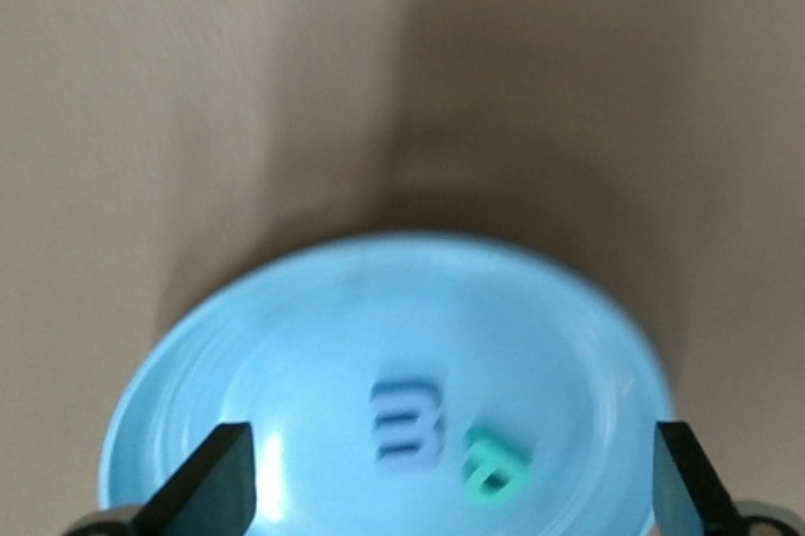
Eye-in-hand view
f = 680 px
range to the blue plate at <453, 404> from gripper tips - 9.0cm
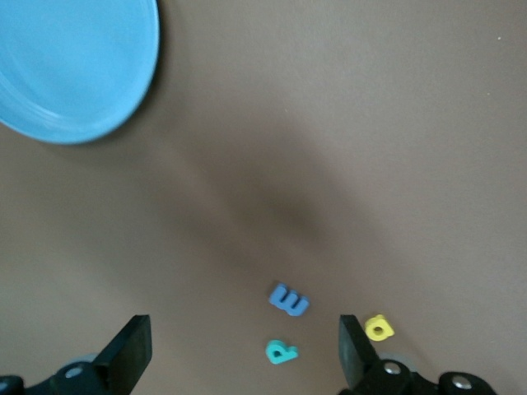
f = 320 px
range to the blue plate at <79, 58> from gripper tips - 27.2cm
